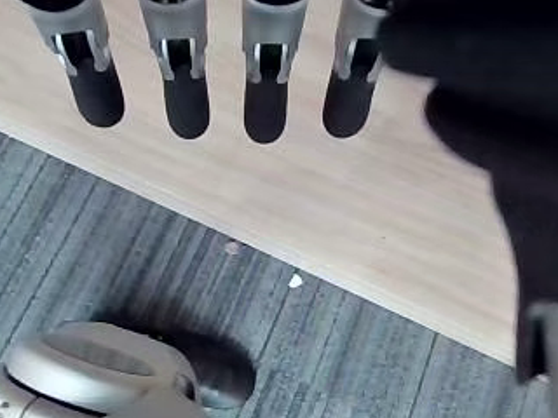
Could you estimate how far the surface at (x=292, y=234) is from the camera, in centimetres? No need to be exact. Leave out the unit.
56
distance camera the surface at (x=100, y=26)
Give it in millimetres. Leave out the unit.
132
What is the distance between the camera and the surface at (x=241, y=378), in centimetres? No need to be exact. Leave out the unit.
56
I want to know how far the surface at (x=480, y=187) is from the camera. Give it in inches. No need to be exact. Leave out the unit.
24
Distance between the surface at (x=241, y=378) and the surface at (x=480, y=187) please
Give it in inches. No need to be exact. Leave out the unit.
13
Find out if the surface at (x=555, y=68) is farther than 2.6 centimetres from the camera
Yes
